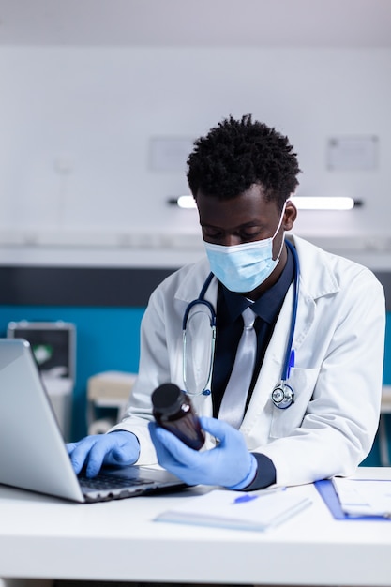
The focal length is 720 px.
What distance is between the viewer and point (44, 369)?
12.8 feet

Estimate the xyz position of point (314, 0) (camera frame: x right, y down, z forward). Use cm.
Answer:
(58, -142, 349)

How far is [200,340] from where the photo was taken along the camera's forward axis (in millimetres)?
1535

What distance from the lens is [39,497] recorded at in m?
0.97

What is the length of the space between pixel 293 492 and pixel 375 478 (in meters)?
0.23

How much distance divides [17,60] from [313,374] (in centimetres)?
348

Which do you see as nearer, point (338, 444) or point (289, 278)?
point (338, 444)

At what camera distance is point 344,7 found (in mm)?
3566

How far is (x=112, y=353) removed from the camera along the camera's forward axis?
3.98 metres

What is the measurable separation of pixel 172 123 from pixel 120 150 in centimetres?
34

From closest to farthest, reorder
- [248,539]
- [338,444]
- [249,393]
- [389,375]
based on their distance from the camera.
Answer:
[248,539], [338,444], [249,393], [389,375]

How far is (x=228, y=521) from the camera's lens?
0.81 m

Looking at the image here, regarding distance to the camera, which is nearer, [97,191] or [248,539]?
[248,539]

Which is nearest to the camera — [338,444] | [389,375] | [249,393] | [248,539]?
[248,539]

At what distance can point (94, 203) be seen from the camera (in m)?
4.10

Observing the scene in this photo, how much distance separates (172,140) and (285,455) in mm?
3195

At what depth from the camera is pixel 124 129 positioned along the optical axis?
4129mm

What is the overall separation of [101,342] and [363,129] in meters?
1.88

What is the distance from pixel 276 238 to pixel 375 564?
2.82 feet

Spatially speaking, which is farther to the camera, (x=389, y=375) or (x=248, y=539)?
(x=389, y=375)

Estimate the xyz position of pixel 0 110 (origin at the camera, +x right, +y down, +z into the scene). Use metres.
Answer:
(-1.13, -1.06, 4.18)

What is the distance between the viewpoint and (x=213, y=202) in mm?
1396

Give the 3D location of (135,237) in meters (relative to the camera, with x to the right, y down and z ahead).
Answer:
(-0.33, -0.31, 4.02)
